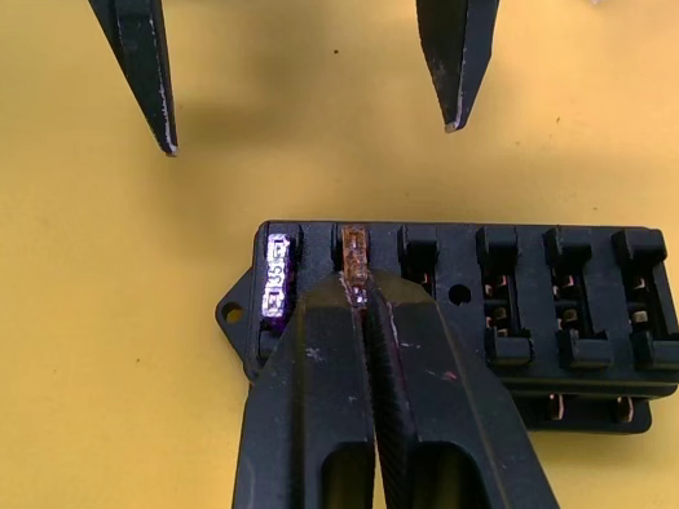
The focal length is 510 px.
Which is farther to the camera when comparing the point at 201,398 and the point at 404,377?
the point at 201,398

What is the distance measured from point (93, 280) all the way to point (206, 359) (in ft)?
0.124

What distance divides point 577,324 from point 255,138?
0.330 feet

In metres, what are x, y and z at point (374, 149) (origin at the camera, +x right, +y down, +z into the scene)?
(0.010, -0.032, 0.154)

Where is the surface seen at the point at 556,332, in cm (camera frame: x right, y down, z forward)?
(4.5, 1.6, 10.9)

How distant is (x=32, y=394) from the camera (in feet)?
0.390

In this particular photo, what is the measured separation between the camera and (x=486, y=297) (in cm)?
11.4

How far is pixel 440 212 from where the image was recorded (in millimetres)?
147

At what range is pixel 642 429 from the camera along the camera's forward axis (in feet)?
0.382

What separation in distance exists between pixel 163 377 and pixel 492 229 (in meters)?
0.086

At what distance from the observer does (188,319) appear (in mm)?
129

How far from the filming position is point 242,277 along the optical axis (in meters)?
0.127

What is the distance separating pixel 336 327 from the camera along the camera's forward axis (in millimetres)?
72

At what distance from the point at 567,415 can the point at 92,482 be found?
0.358ft

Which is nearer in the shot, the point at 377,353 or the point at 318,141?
the point at 377,353

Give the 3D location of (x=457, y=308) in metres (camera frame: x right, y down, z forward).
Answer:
(0.025, 0.012, 0.111)

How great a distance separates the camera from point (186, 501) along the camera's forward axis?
112mm

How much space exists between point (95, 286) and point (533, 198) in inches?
4.95

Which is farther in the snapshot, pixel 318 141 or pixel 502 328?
pixel 318 141

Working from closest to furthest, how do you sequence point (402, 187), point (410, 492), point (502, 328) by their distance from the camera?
point (410, 492) < point (502, 328) < point (402, 187)

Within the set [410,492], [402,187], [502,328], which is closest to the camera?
[410,492]

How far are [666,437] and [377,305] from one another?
0.091 meters

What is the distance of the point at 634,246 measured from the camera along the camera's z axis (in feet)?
0.366
